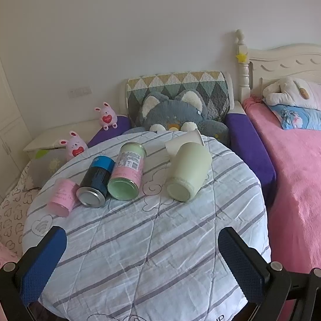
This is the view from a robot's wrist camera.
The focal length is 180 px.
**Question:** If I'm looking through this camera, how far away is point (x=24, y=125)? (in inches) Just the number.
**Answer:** 65.1

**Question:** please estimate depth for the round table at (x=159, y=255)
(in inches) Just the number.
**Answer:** 10.0

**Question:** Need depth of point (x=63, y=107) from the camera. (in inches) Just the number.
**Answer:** 58.7

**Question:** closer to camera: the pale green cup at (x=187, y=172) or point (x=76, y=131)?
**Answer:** pale green cup at (x=187, y=172)

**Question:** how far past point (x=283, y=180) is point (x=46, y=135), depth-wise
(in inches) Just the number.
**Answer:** 39.0

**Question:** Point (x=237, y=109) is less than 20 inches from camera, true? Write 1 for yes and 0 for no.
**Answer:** 0

